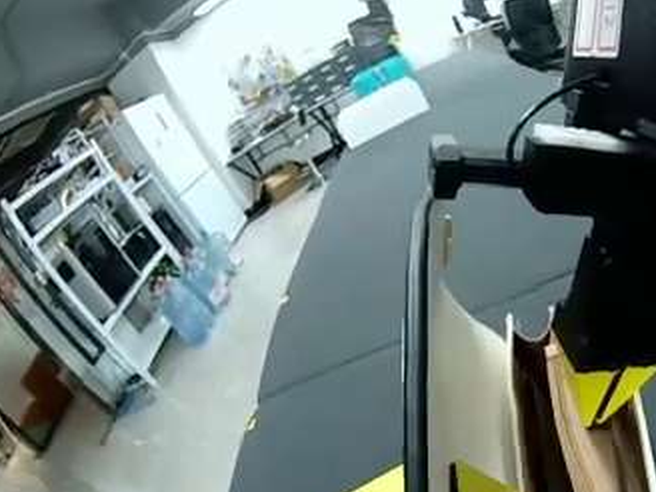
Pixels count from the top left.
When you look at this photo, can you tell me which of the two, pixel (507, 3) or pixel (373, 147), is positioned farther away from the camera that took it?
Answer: pixel (507, 3)
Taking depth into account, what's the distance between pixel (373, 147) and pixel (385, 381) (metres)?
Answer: around 0.99 meters
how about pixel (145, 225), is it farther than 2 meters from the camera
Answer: yes
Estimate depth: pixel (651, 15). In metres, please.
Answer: around 0.06 meters
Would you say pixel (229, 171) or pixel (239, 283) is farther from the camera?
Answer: pixel (229, 171)
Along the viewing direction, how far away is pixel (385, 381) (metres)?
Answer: around 0.43 meters
